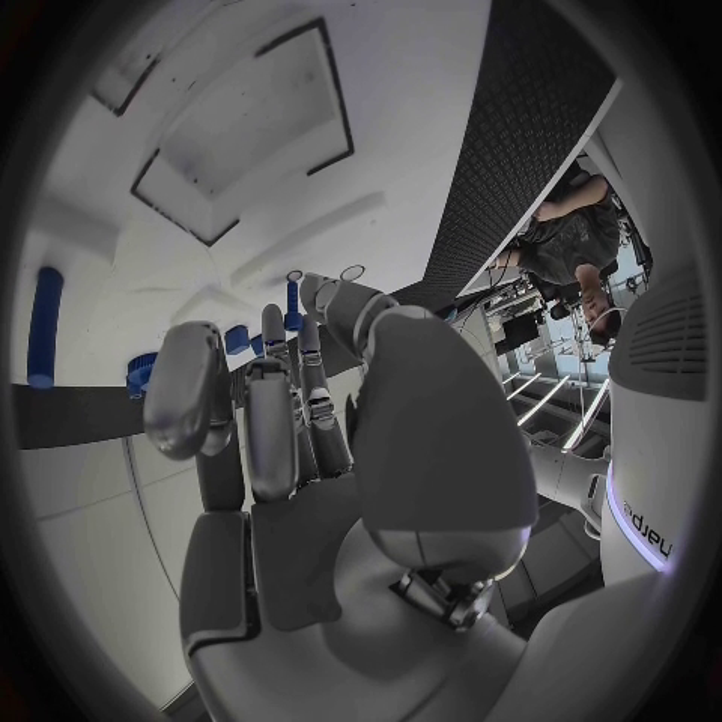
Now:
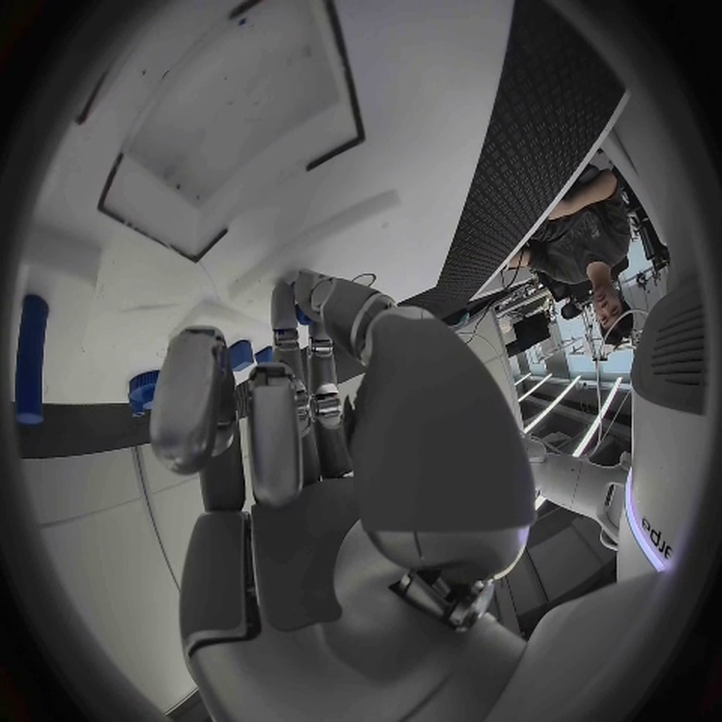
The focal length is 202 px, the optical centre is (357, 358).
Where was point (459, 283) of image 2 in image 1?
[445, 278]
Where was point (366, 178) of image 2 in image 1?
[356, 181]
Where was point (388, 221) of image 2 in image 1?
[376, 219]
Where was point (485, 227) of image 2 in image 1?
[467, 225]
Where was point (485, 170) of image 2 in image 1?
[464, 173]
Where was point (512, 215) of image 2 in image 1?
[493, 215]
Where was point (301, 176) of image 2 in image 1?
[302, 180]
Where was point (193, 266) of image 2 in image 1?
[203, 252]
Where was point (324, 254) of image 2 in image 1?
[319, 246]
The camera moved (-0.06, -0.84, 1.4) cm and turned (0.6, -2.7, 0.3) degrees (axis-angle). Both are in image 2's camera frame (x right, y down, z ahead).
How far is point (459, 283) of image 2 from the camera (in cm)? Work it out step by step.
In image 1: (445, 278)
Lens distortion: too large to triangulate
Depth by eye ≈ 28.7 cm
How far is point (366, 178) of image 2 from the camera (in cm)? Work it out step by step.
In image 1: (356, 181)
Lens distortion: too large to triangulate
Depth by eye ≈ 7.6 cm
